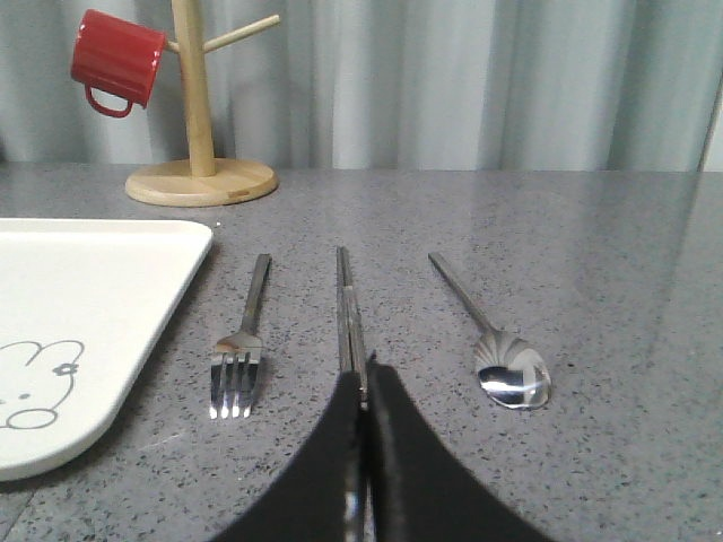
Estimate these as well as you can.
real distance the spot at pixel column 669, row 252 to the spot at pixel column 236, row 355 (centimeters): 35
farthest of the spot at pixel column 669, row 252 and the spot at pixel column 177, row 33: spot at pixel column 177, row 33
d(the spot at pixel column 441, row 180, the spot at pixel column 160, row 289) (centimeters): 36
